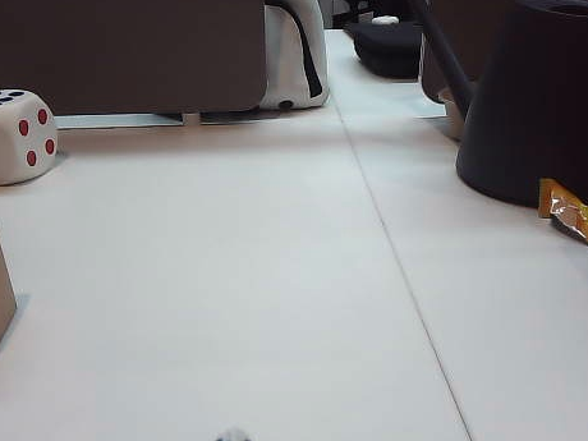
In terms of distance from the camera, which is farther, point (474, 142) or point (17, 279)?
point (474, 142)

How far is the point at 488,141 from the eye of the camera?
1.784 feet

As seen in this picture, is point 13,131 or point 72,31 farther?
point 72,31

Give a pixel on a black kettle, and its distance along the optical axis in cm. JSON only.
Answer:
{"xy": [545, 101], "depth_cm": 49.9}

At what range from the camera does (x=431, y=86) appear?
69.8 cm

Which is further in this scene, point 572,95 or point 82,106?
point 82,106

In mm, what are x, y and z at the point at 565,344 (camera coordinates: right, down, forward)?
(170, 78, 369)

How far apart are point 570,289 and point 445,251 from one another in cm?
9.4

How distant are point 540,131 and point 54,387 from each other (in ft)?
1.41

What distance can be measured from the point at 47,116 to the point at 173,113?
164mm

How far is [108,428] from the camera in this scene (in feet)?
1.02

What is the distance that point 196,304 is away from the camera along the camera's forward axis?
409 millimetres

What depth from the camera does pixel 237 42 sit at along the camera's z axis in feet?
2.31

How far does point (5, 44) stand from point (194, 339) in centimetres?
50.9

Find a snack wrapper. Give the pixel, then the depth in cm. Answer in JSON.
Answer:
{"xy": [583, 217], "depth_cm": 48.8}

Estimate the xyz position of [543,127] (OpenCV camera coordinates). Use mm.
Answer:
(216, -81, 506)

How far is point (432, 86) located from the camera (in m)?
0.70

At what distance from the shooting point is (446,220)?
51.9 cm

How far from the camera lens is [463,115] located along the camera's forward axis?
60.7 centimetres
